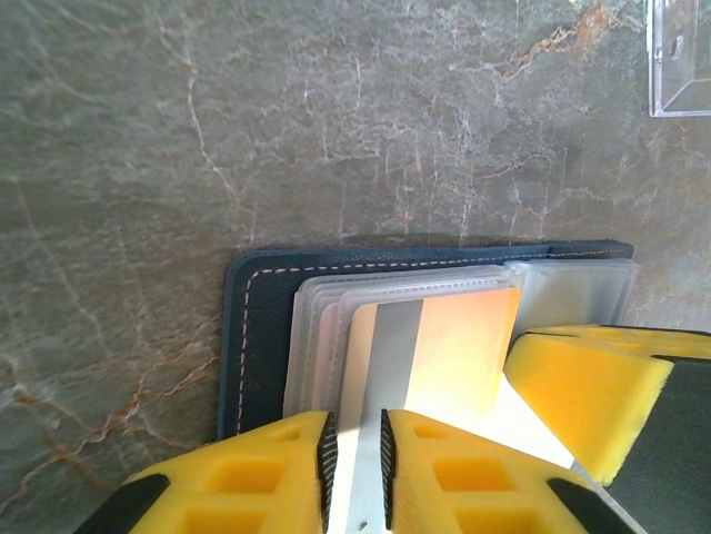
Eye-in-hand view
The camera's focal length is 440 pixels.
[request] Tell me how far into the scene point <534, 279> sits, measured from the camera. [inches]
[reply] 5.1 in
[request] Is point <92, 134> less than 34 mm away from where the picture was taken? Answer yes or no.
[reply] No
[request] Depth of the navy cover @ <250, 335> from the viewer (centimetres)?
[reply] 8.2 cm
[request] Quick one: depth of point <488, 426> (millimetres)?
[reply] 128 mm
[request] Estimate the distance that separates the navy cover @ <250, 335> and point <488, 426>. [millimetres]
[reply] 82 mm
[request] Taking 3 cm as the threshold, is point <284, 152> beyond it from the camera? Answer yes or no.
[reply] Yes
